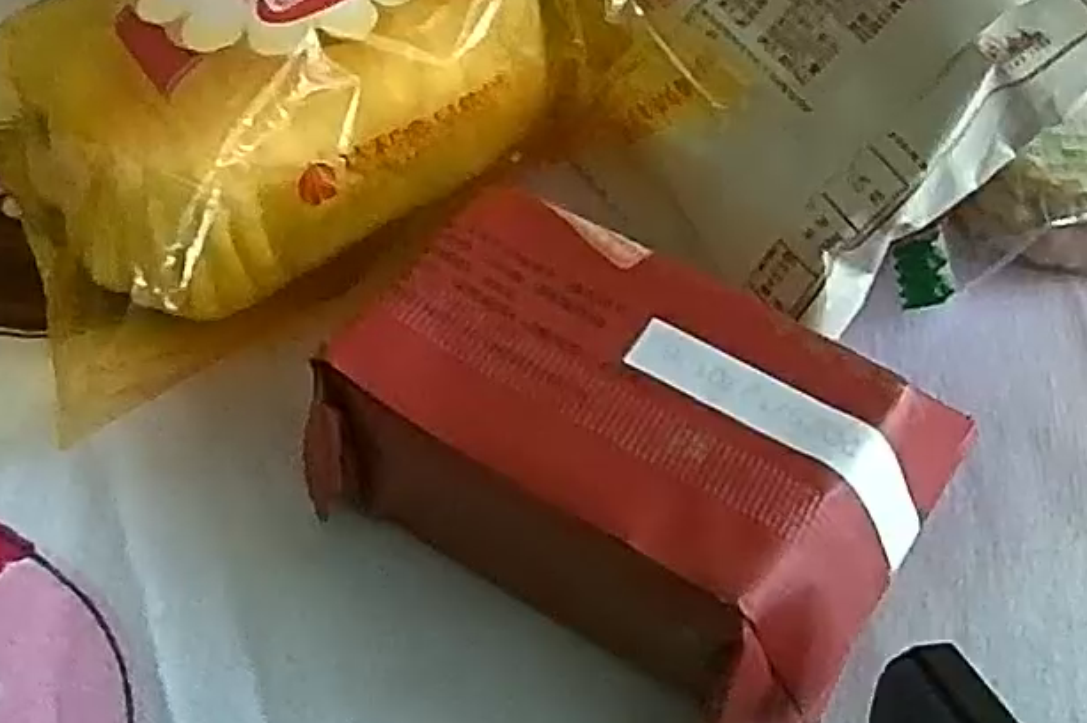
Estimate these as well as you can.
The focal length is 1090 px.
Side to side, the width of the red packet at column 563, row 406 is about 45 mm.
The estimated depth of the red packet at column 563, row 406 from the camera is 121 mm.
